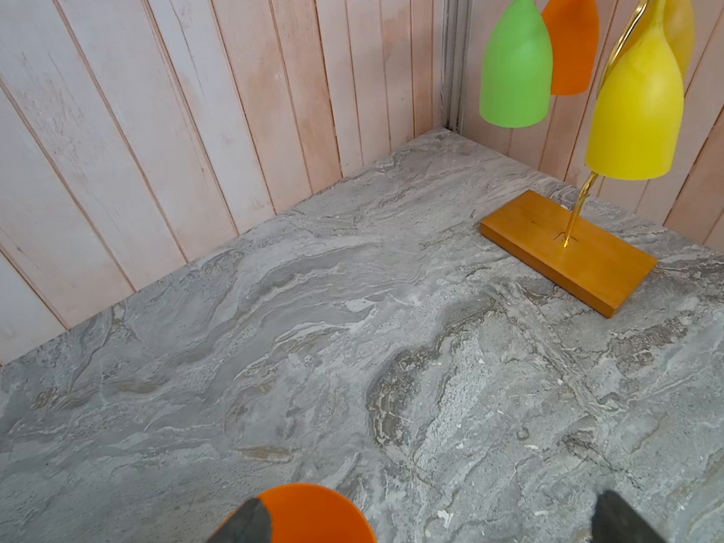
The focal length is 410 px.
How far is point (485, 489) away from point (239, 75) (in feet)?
1.741

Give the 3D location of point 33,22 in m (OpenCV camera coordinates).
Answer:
(-0.285, -0.207, 0.425)

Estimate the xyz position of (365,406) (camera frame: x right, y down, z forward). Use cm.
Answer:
(0.6, 12.8, 41.7)

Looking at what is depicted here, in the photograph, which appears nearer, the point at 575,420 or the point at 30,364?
the point at 575,420

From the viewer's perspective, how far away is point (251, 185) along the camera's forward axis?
631 mm

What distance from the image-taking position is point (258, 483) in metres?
0.379

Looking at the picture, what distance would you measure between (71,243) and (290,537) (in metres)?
0.437

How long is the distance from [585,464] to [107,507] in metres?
0.422

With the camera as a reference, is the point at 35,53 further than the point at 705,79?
No

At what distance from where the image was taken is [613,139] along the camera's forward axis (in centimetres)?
35.6

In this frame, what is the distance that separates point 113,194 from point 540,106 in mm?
490

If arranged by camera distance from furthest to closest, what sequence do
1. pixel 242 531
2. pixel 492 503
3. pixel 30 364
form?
pixel 30 364 > pixel 492 503 > pixel 242 531

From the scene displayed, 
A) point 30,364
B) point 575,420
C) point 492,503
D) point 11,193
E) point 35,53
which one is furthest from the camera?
point 30,364

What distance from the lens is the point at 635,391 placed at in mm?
391

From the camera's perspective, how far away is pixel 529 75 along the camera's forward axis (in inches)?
15.93

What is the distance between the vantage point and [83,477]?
40.4 cm

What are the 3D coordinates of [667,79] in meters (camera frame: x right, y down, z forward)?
(0.264, -0.156, 0.320)

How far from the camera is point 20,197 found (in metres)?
0.471

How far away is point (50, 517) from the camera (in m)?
0.383

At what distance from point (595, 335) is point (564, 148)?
1.306 ft

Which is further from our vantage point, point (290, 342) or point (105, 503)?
point (290, 342)

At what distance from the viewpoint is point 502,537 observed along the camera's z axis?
0.321m

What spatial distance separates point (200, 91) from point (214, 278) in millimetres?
213
